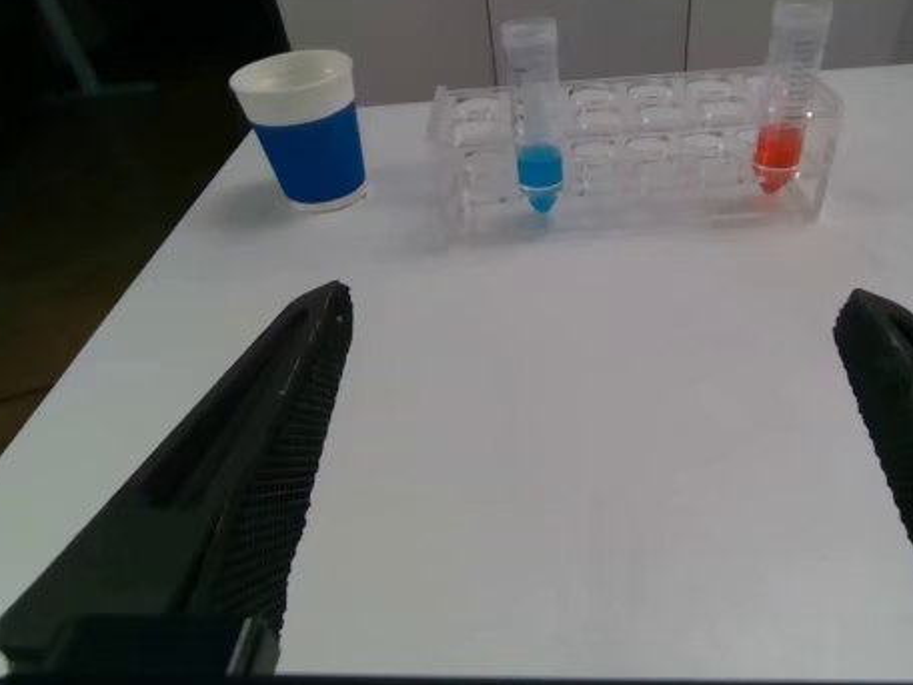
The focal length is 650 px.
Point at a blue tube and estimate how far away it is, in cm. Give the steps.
Location: (535, 121)
Endpoints: (528, 18), (536, 213)
Apparent span = sqrt((536 - 528)^2 + (213 - 18)^2) = 195 px
Real span ≈ 11.1 cm
Depth = focal length * real span / apparent span = 650 * 11.1 / 195 = 37.0 cm
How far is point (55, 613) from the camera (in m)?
0.061
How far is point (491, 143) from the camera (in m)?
0.387
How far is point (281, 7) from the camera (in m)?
1.076
